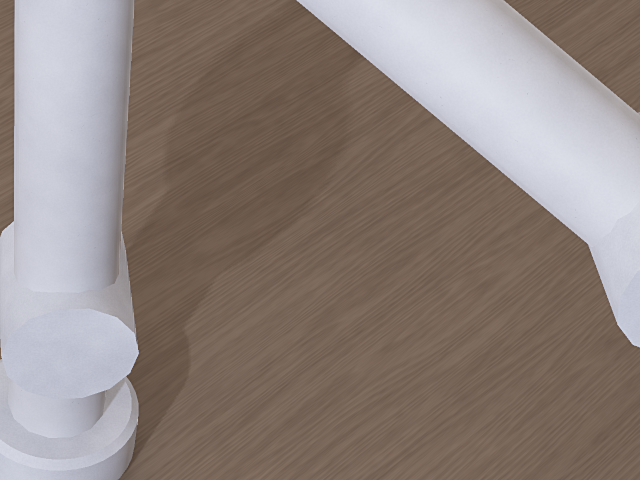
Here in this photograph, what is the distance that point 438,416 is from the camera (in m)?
1.074

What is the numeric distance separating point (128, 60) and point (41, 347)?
16.2 centimetres

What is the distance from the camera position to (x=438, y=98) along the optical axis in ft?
2.357

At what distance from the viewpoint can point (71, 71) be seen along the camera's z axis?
806 millimetres

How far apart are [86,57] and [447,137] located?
48.7cm

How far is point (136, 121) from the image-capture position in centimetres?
121.6

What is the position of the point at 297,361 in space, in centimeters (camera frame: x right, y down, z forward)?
(-1.3, 7.0, 108.7)

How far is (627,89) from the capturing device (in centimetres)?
132.0

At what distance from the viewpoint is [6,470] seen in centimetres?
97.3

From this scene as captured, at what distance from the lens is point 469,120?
2.354ft

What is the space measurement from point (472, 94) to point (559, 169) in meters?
0.043

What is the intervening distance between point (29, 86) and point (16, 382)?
0.173m

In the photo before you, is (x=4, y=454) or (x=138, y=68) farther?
(x=138, y=68)

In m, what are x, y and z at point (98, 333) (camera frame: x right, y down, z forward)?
(-0.107, 0.045, 0.909)

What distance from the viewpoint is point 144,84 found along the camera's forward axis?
4.080ft

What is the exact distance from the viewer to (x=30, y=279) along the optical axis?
0.902 metres

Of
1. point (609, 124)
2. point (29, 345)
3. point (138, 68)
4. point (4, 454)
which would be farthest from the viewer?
point (138, 68)

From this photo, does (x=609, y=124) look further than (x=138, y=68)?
No

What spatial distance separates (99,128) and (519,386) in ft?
1.203

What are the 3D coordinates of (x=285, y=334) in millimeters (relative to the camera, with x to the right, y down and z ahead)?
(-20, 55, 1101)

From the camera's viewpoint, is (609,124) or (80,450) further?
(80,450)

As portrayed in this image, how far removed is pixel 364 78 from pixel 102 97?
18.92 inches

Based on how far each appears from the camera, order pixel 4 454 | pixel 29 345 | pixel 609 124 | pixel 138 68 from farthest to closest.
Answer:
pixel 138 68 > pixel 4 454 > pixel 29 345 > pixel 609 124
